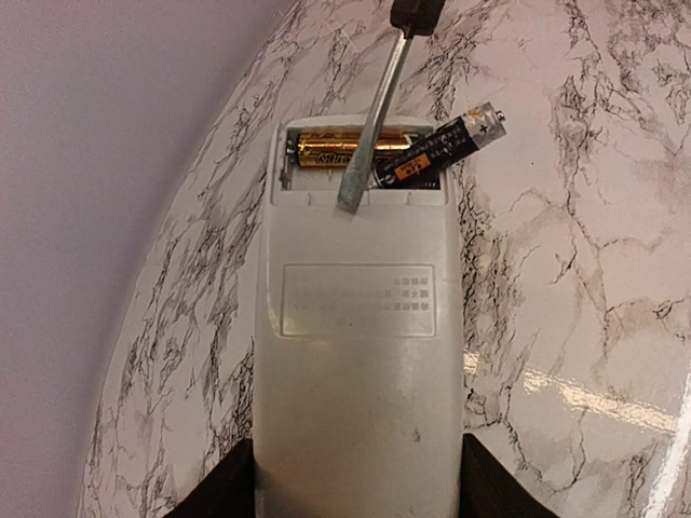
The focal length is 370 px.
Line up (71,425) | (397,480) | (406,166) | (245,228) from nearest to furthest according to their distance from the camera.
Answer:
(397,480), (406,166), (245,228), (71,425)

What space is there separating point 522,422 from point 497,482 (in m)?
0.145

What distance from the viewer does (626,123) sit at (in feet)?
0.673

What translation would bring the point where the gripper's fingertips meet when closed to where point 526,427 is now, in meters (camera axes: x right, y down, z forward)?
(0.101, 0.041, 0.090)

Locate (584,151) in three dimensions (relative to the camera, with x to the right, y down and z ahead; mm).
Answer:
(168, -83, 218)

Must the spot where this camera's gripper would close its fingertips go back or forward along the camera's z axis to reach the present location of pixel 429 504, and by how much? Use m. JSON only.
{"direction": "back", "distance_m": 0.018}

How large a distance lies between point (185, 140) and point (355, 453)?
0.568 m

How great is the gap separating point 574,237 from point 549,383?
0.094 metres

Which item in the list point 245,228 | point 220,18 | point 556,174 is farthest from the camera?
point 220,18

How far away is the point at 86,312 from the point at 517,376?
0.549 m

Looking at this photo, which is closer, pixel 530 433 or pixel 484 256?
pixel 530 433

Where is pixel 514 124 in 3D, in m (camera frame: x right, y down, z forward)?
(0.129, -0.112, 0.255)

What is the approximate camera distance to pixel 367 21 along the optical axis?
0.416 metres

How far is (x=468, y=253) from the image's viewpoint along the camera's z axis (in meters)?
0.241

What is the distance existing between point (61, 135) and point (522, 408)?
1.912 ft

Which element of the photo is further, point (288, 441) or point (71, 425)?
point (71, 425)

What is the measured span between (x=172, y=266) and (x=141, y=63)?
313 millimetres

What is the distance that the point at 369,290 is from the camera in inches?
3.49

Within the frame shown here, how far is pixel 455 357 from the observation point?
85 mm

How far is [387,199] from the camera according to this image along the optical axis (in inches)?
3.74

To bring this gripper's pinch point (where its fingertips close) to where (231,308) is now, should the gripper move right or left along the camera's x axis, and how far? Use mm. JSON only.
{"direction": "left", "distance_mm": 119}

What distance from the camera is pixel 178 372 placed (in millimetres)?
354

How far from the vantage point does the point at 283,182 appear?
10.1 cm

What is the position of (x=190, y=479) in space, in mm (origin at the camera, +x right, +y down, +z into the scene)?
(-161, 212, 296)

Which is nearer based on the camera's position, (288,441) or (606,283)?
(288,441)

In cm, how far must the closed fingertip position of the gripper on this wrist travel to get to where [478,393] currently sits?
13.8

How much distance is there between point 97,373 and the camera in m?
0.461
